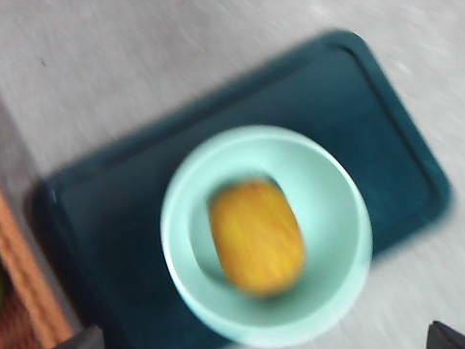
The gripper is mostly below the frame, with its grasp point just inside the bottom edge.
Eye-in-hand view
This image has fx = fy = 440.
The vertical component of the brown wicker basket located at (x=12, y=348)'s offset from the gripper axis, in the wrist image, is 0.099 meters down.
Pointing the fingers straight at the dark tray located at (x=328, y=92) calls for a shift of 0.045 meters right and 0.053 meters up.
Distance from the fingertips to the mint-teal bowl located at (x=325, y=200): 0.177 meters.
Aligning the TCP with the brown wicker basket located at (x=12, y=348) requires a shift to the left.
